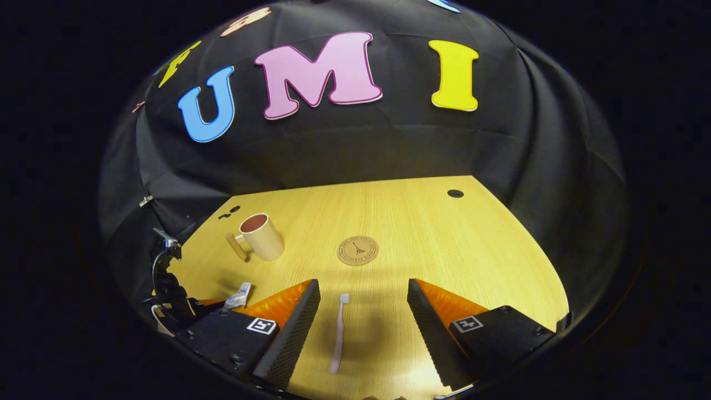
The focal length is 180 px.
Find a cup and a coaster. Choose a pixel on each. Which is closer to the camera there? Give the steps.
Cup: at (261, 238), depth ~ 32.6 cm
Coaster: at (357, 250), depth ~ 36.5 cm
Depths: 32.6 < 36.5
Closer to the camera: cup
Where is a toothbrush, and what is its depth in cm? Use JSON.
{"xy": [339, 333], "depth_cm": 20.6}
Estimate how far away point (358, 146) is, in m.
0.529
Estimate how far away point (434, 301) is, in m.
0.098
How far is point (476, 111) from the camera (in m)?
0.395
